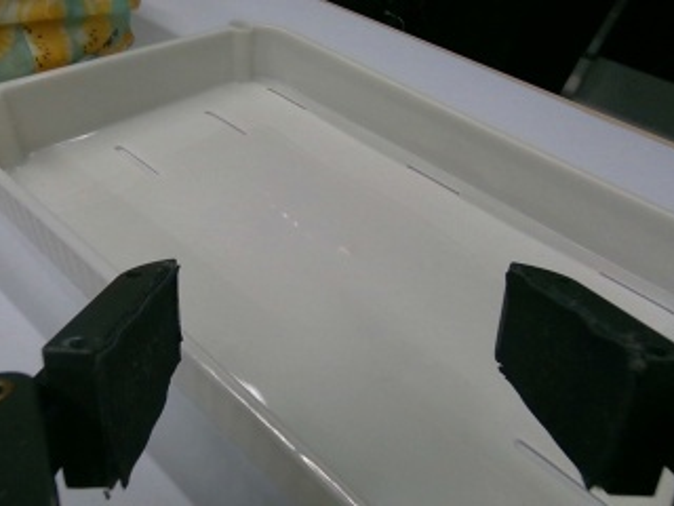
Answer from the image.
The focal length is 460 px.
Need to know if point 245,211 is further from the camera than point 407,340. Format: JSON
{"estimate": true}
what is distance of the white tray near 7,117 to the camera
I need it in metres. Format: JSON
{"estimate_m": 0.201}
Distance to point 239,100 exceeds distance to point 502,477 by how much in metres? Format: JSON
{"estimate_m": 0.142}
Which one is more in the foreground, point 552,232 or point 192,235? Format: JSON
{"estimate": "point 192,235"}
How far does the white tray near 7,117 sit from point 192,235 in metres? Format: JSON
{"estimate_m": 0.105}
